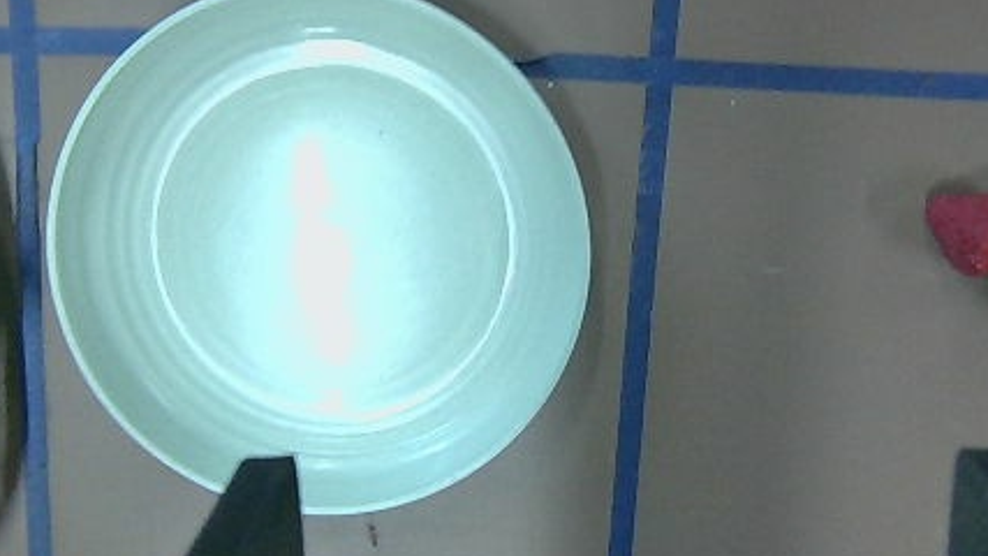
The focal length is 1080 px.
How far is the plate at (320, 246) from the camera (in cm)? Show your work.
Real size ≈ 19.7 cm
Edges: (53, 181), (585, 304)
Size in pixels = sqrt((585 - 53)^2 + (304 - 181)^2) = 546 px
Distance = focal length * real size / size in pixels = 1080 * 19.7 / 546 = 39.0 cm
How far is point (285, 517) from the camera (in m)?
0.136
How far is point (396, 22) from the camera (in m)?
0.380
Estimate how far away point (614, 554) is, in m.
0.447
